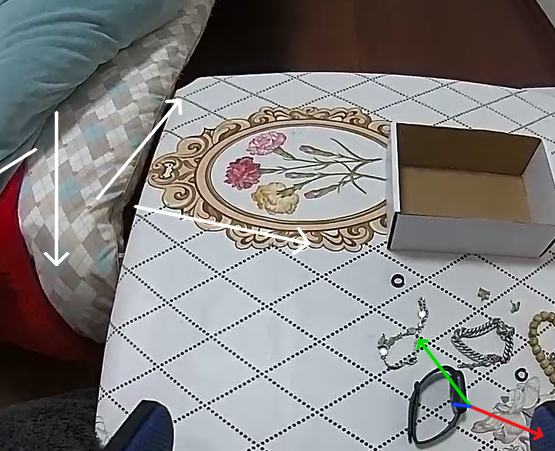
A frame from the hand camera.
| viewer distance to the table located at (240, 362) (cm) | 39.6 |
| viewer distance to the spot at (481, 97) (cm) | 55.1 |
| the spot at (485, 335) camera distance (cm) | 38.0 |
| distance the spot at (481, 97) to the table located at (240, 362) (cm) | 47.6 |
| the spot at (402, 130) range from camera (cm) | 44.8 |
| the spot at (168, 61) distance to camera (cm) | 65.5 |
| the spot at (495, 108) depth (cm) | 53.7 |
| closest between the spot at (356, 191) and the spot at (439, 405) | spot at (439, 405) |
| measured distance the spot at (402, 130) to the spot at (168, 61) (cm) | 40.9 |
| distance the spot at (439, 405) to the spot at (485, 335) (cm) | 8.5 |
